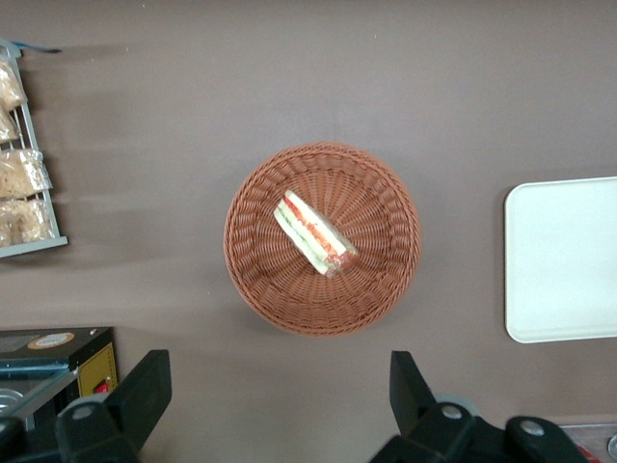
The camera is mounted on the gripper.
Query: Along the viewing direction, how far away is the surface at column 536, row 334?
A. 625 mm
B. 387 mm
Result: A
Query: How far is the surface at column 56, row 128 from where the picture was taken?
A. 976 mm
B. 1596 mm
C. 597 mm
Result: C
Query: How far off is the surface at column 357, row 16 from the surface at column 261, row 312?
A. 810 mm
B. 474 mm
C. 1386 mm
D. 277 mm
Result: B
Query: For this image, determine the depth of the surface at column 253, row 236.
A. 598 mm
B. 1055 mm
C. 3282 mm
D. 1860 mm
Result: A
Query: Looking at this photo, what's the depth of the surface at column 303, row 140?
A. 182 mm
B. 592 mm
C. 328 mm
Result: B
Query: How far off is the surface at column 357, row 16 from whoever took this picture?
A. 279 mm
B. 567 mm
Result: B
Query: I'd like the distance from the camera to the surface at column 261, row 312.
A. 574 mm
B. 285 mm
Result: A
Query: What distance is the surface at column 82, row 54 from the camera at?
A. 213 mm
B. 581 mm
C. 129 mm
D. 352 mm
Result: B
